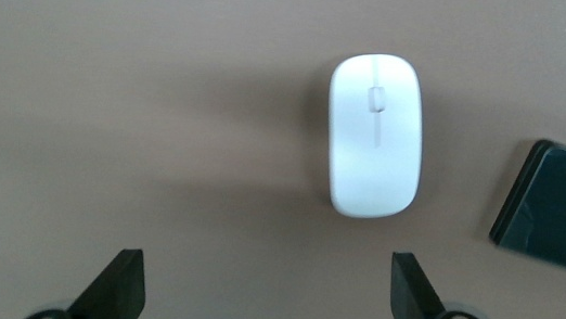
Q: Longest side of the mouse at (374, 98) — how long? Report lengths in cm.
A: Roughly 11.2 centimeters at its longest.
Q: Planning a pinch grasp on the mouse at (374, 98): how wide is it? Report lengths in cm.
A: I'd put it at 6.0 centimeters.
